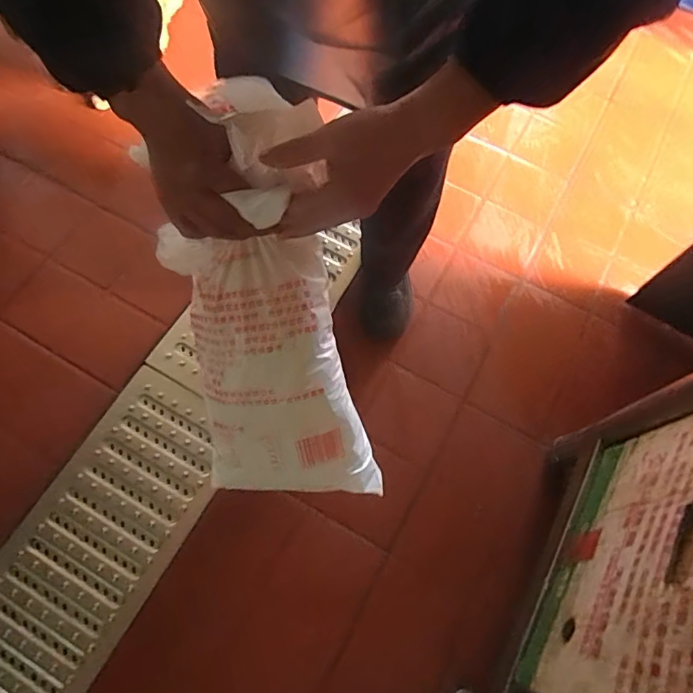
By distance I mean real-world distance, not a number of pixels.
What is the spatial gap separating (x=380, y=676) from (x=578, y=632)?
0.332 metres

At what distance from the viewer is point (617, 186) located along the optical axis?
1175mm

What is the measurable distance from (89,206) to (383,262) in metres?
0.643

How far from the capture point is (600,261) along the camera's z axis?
1.094 meters

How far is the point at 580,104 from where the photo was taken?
1.268 metres

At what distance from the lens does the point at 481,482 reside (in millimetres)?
904

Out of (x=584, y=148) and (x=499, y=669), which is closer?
(x=499, y=669)

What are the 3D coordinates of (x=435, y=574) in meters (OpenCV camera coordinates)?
(0.142, 0.363, 0.831)

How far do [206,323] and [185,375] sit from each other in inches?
19.99

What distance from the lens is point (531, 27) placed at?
0.449 m

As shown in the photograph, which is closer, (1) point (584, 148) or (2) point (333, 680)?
(2) point (333, 680)

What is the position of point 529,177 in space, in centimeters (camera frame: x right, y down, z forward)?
(41.3, -38.3, 116.6)

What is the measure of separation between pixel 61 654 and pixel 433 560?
1.926 ft

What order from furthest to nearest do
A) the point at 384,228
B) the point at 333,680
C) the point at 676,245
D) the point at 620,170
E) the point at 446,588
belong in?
the point at 620,170 > the point at 676,245 > the point at 384,228 > the point at 446,588 > the point at 333,680

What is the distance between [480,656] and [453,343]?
20.56 inches

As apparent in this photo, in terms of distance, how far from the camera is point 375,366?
0.979m

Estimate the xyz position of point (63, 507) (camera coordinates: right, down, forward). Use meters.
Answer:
(-0.471, 0.268, 0.860)

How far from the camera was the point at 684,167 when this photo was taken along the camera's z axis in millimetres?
1212

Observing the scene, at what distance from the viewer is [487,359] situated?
1000 millimetres

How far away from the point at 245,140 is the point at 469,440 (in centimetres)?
71.1

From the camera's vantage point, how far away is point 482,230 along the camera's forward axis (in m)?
1.113

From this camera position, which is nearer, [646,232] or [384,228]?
[384,228]

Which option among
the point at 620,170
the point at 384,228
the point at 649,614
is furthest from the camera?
the point at 620,170
